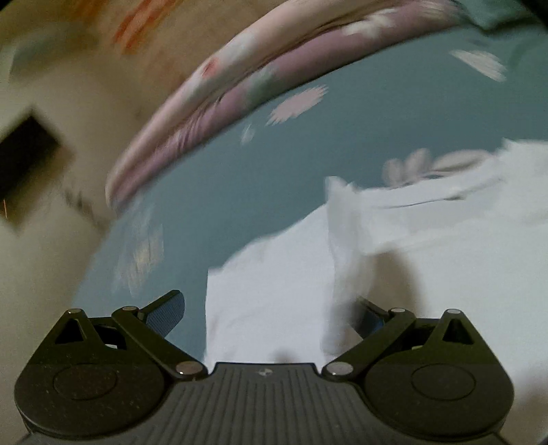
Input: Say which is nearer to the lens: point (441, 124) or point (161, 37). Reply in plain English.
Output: It looks like point (441, 124) is nearer.
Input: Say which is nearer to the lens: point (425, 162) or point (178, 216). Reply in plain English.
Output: It looks like point (425, 162) is nearer.
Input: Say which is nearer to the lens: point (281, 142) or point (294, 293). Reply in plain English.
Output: It looks like point (294, 293) is nearer.
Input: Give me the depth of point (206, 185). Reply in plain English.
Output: Somewhere near 21.4 in.
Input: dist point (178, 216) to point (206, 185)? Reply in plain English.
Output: Approximately 3.6 in.
